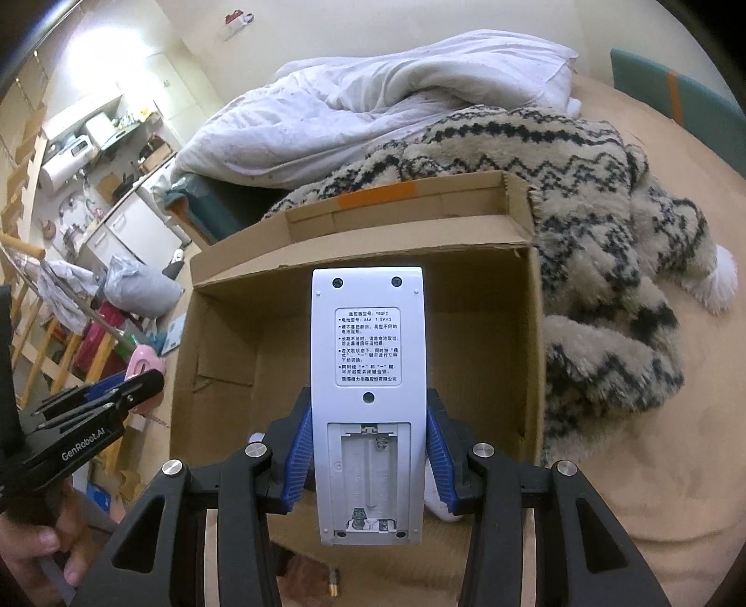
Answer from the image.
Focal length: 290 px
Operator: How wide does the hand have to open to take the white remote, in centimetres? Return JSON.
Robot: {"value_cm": 4.2}
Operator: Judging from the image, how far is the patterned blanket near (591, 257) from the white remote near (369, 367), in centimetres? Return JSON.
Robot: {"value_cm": 19.9}
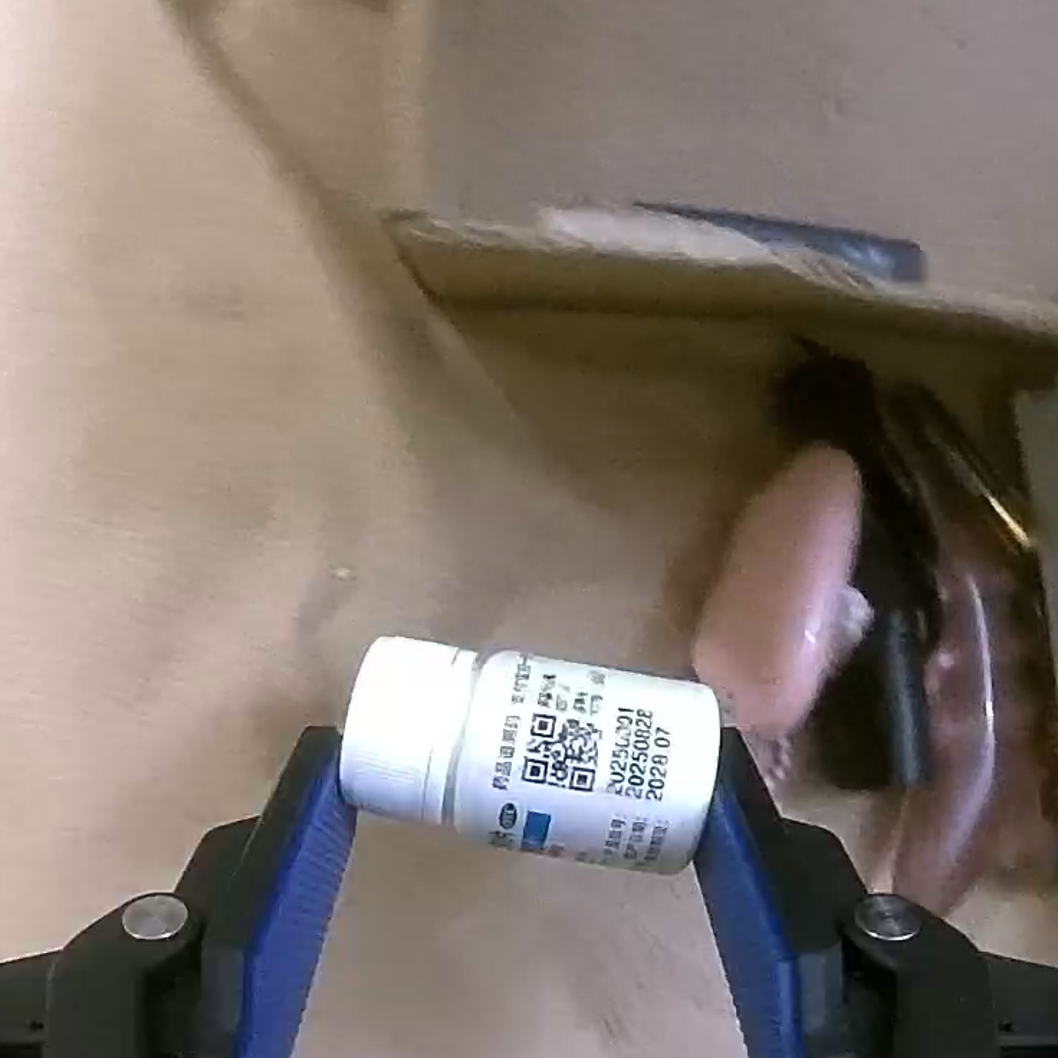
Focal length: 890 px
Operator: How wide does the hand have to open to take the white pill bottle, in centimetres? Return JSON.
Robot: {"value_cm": 2.5}
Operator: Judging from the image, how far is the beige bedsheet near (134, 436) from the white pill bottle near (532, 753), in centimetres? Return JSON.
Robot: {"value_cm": 11.5}
